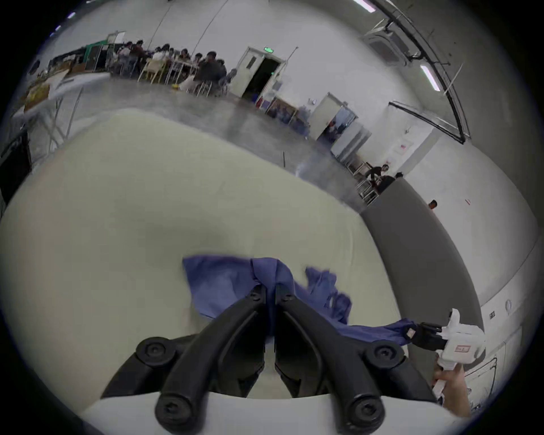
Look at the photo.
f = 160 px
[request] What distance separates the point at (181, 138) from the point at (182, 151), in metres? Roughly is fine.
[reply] 0.13
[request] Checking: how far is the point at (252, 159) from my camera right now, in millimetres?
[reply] 854
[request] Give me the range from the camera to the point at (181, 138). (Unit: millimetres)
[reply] 647
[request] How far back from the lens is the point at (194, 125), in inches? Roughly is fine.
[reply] 73
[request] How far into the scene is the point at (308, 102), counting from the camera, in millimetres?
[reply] 5151
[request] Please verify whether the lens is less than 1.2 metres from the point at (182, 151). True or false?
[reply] True
